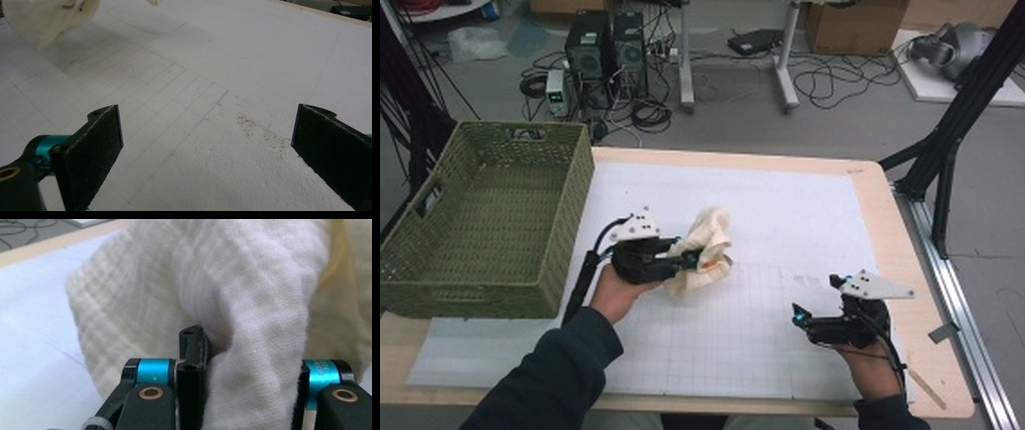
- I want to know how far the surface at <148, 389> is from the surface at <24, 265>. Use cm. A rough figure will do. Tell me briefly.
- About 35 centimeters.
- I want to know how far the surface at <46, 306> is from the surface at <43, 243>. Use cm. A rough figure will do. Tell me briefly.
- About 19 centimeters.
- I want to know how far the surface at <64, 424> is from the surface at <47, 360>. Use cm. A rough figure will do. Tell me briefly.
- About 7 centimeters.
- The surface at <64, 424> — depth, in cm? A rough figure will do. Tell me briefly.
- Around 20 centimeters.
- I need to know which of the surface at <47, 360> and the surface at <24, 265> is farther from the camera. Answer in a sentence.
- It would be the surface at <24, 265>.
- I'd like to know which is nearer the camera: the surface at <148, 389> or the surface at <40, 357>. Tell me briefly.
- Closer: the surface at <148, 389>
